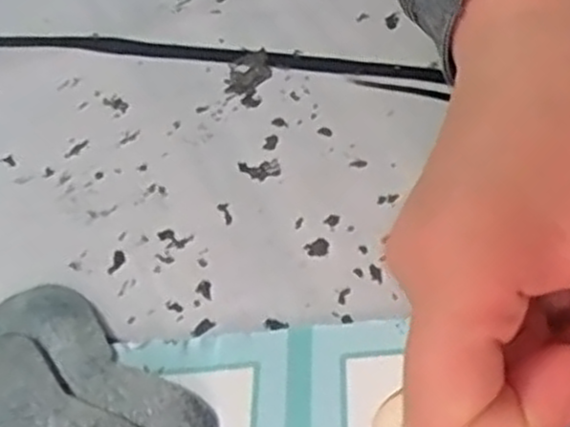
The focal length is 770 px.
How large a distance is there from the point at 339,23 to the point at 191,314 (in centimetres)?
15.6

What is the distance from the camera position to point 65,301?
0.272m

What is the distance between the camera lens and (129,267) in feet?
0.912

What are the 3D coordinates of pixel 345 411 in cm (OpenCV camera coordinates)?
(1.9, 5.7, 22.9)

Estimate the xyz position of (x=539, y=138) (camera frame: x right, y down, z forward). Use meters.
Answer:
(0.062, -0.018, 0.178)

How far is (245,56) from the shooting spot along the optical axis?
341 millimetres

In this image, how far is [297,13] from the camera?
0.355 m

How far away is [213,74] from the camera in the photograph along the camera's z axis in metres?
0.337

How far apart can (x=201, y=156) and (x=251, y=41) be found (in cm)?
6.9

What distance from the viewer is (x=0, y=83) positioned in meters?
0.353

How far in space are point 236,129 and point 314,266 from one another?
0.077 metres

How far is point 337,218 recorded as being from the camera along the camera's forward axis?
27.4 cm

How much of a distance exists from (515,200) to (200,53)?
20.7cm

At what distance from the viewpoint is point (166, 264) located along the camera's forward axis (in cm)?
27.6

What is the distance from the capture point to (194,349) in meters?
0.250

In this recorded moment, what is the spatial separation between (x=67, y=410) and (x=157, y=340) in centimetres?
3.2

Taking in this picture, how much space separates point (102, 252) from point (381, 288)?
101 mm

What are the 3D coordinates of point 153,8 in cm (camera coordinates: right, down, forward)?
(-6.1, -9.8, 36.9)
